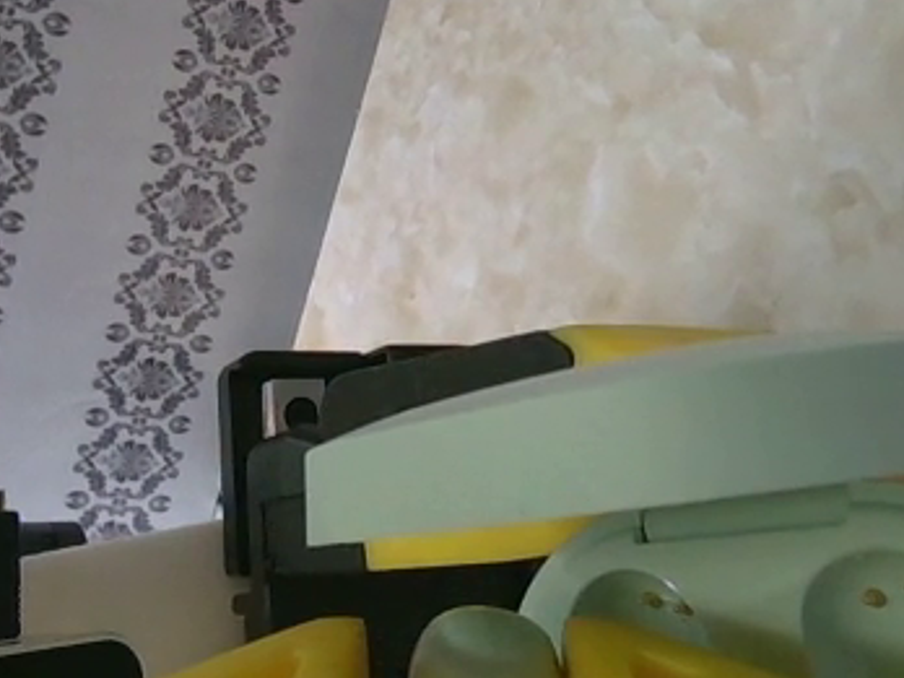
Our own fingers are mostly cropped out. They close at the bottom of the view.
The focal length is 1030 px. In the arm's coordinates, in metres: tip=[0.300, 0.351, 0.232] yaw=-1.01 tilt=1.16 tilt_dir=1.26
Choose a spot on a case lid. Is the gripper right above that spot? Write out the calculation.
Case lid: pixel (736, 416)
Going straight down, the gripper lands at: (469, 669)
Offset right in the picture ≈ 0.042 m
Offset up in the picture ≈ 0.015 m
Picture right, in the arm's axes = (cos(yaw), sin(yaw)) = (cos(-1.01), sin(-1.01)) = (0.532, -0.847)
Picture up, in the arm's axes = (-sin(yaw), cos(yaw)) = (0.847, 0.532)
Move = offset right × picture right + offset up × picture up = 0.042 × (0.532, -0.847) + 0.015 × (0.847, 0.532) = (0.035, -0.028) m
New position = tip + move = (0.300, 0.351) + (0.035, -0.028) = (0.335, 0.323) m
Distance to move = √(0.035² + (-0.028)²) = 0.045 m
Lined up (within 0.02 m)? 0.045 ≥ 0.02, so no
